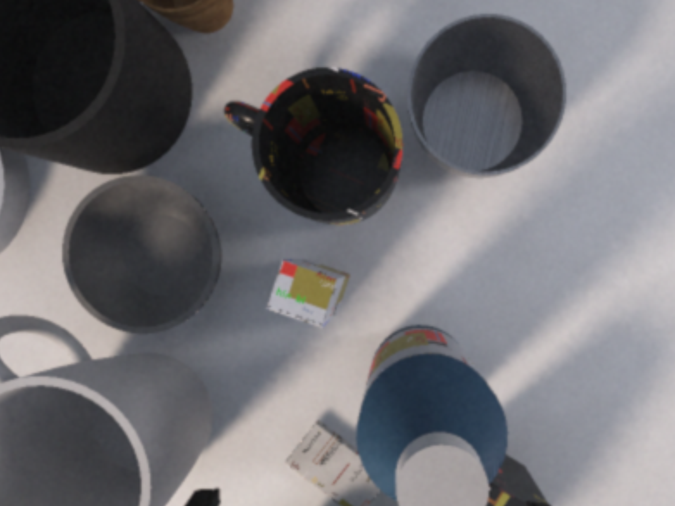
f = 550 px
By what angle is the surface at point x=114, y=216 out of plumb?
~36 deg

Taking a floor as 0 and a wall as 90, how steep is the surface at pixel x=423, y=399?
~62 deg

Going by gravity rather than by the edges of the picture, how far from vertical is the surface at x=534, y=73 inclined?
~9 deg

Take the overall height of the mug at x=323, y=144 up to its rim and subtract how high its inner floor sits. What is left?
~0.09 meters

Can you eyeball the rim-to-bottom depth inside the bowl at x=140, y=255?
~0.03 meters

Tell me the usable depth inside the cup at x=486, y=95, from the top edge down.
~0.06 meters

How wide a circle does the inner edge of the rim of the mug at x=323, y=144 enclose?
~0.06 meters

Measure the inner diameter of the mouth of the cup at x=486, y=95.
~0.08 meters

